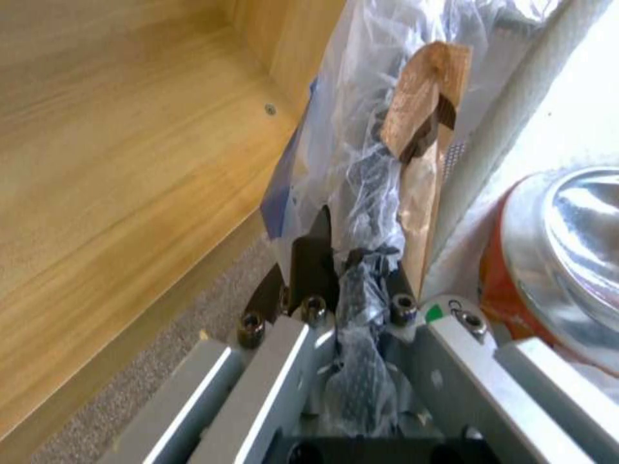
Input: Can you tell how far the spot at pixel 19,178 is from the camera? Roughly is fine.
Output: 10 in.
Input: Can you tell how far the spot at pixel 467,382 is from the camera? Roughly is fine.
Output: 3 in.
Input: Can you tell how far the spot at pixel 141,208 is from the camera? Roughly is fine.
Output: 11 in.
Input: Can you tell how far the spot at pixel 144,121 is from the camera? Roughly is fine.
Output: 12 in.
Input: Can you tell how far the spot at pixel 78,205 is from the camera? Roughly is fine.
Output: 10 in.
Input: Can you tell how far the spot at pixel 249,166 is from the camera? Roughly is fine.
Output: 13 in.
